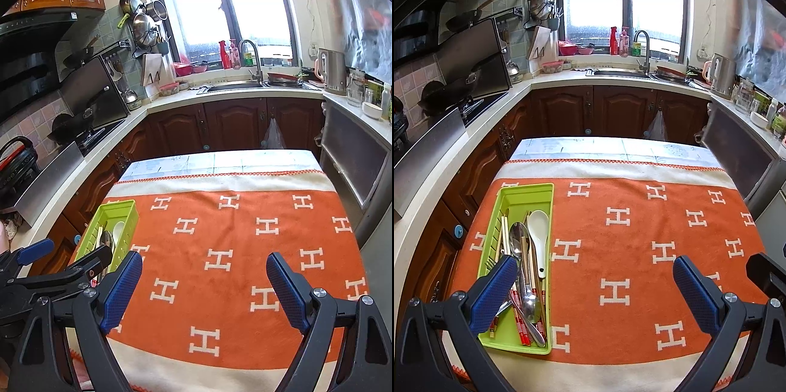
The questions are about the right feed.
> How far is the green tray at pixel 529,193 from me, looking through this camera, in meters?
0.372 m
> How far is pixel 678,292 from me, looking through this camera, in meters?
0.251 m
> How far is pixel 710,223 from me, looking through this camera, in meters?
0.341 m
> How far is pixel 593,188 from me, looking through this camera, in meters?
0.414 m
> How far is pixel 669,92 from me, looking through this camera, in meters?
0.884 m
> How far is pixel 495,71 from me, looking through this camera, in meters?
0.707 m
